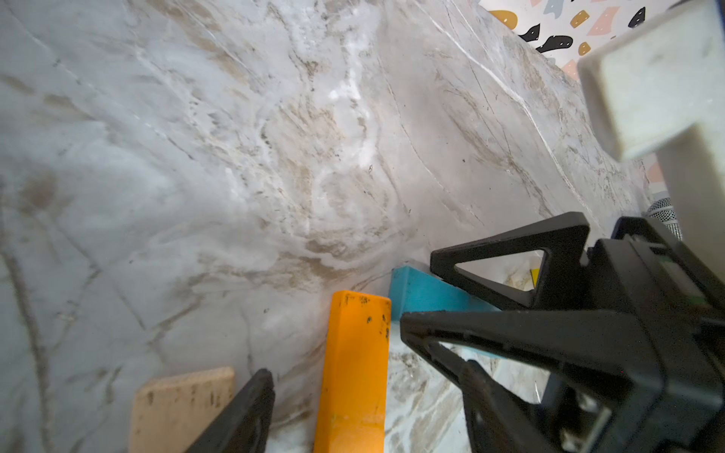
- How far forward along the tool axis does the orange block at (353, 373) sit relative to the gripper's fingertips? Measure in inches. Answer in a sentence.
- The forward offset of the orange block at (353, 373) from the gripper's fingertips along the approach axis is 0.5 in.
